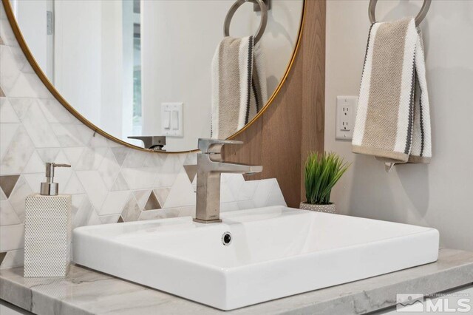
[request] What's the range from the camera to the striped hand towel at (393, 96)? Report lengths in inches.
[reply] 81.7 inches
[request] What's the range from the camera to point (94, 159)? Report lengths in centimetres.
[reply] 189.2 centimetres
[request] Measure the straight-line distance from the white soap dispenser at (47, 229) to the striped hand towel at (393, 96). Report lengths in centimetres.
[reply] 80.5 centimetres
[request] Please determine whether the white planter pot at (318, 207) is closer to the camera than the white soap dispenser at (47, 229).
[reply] no
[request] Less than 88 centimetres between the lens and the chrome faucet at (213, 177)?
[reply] no
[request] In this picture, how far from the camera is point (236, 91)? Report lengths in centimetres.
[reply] 210.9 centimetres
